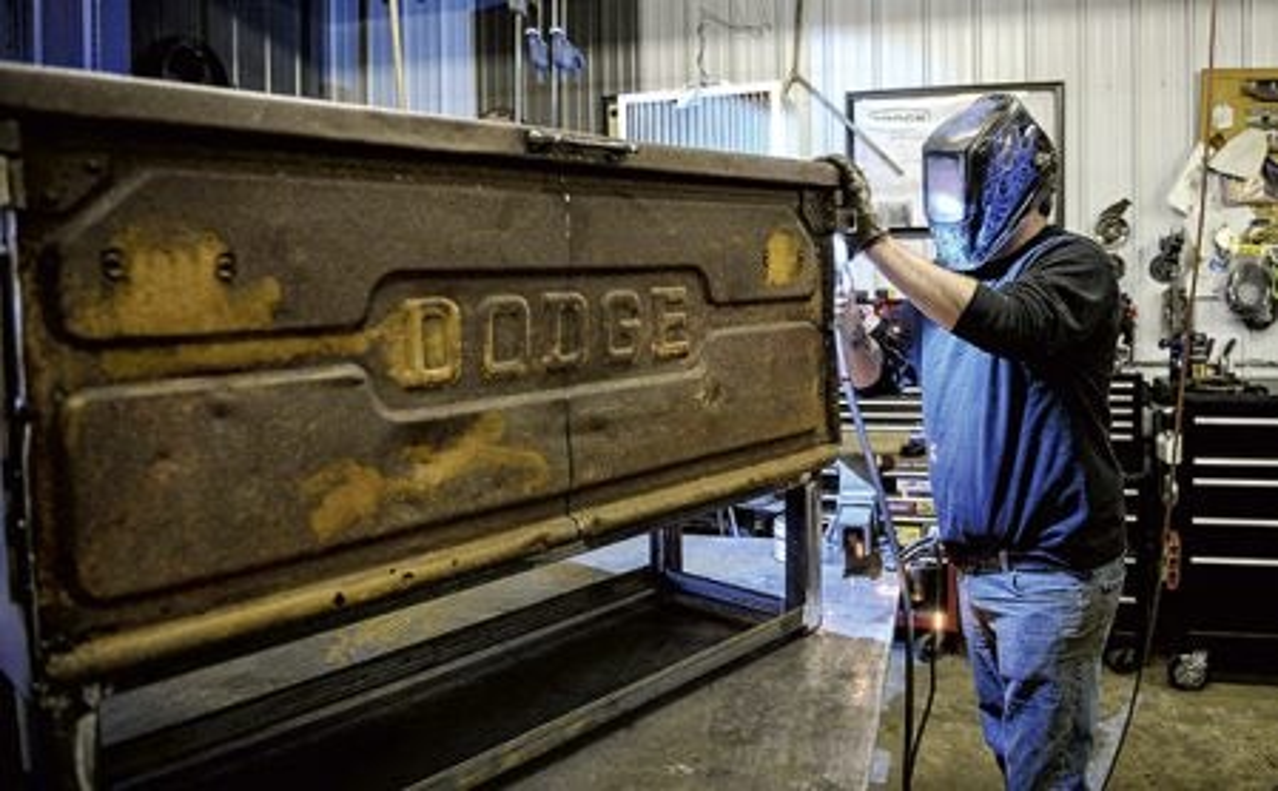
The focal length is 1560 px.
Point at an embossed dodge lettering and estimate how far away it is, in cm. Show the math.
Location: (539, 334)
Opposite edges: (391, 345), (698, 317)
Size in pixels = sqrt((698 - 391)^2 + (345 - 317)^2) = 308 px
Real size ≈ 40.7 cm
Depth = focal length * real size / size in pixels = 1560 * 40.7 / 308 = 206.1 cm
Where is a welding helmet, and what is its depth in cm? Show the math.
Location: (983, 177)
Opposite edges: (949, 266), (1014, 98)
Size in pixels = sqrt((1014 - 949)^2 + (266 - 98)^2) = 180 px
Real size ≈ 34.7 cm
Depth = focal length * real size / size in pixels = 1560 * 34.7 / 180 = 300.7 cm
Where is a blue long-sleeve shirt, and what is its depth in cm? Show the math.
Location: (1028, 408)
Opposite edges: (1023, 553), (1043, 231)
Size in pixels = sqrt((1043 - 1023)^2 + (553 - 231)^2) = 323 px
Real size ≈ 59.8 cm
Depth = focal length * real size / size in pixels = 1560 * 59.8 / 323 = 288.8 cm
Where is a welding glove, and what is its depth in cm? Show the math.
Location: (858, 206)
Opposite edges: (841, 155), (869, 246)
Size in pixels = sqrt((869 - 841)^2 + (246 - 155)^2) = 95 px
Real size ≈ 15.6 cm
Depth = focal length * real size / size in pixels = 1560 * 15.6 / 95 = 256.2 cm
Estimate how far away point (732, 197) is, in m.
2.343
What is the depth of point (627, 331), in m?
2.180
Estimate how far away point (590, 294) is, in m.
2.128
